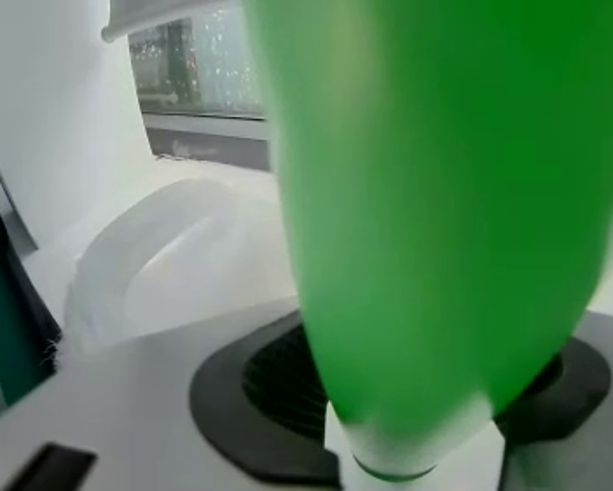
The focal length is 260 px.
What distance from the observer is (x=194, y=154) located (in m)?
0.402

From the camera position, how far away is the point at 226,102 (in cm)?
43.9

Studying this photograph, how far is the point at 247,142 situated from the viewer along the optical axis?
34.9cm

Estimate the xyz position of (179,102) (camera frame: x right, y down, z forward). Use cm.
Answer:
(-28.0, -27.0, 49.9)

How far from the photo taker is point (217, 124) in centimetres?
39.2

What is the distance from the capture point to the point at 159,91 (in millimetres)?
517

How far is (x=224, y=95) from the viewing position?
17.13 inches

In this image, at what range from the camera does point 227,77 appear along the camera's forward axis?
41.6cm

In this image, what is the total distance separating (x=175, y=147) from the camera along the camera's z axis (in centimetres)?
41.6

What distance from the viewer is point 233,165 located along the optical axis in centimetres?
37.3
